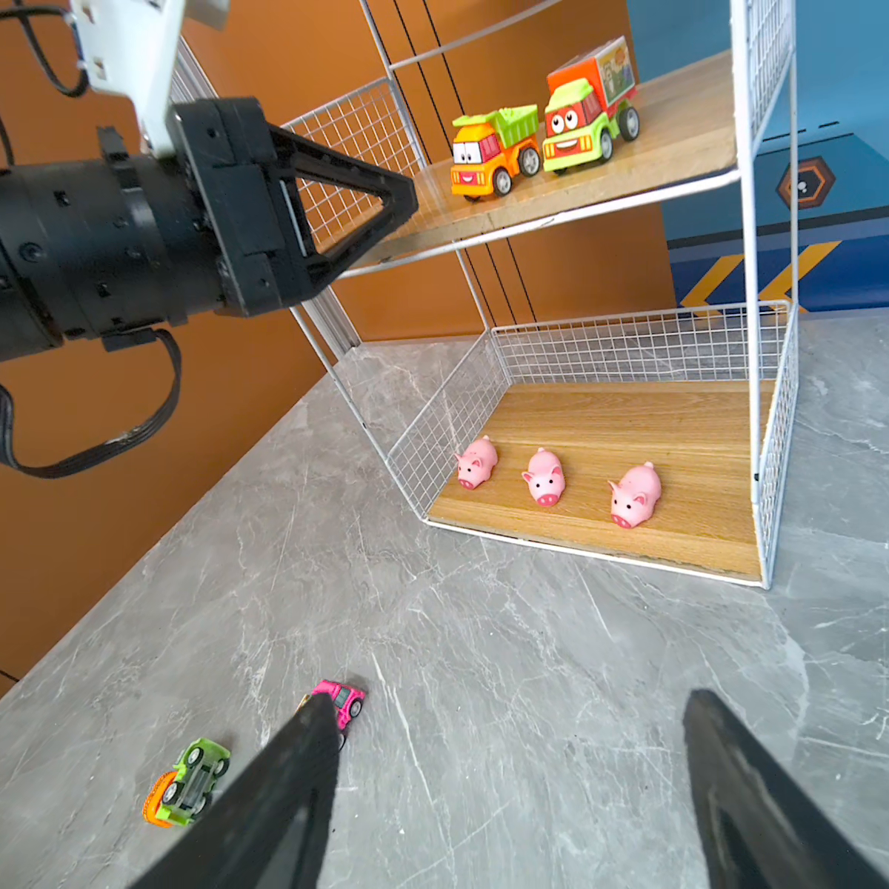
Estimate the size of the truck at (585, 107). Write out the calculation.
Actual size ≈ 4.2 cm
Edges: (572, 60), (600, 159)
Apparent size = sqrt((600 - 572)^2 + (159 - 60)^2) = 103 px
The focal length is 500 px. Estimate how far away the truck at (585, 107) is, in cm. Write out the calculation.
Depth = focal length * actual size / apparent size = 500 * 4.2 / 103 = 20.4 cm
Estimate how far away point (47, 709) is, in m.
0.500
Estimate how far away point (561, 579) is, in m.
0.385
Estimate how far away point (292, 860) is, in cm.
7.8
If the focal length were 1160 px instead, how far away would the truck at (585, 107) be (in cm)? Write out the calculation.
Depth = focal length * actual size / apparent size = 1160 * 4.2 / 103 = 47.3 cm
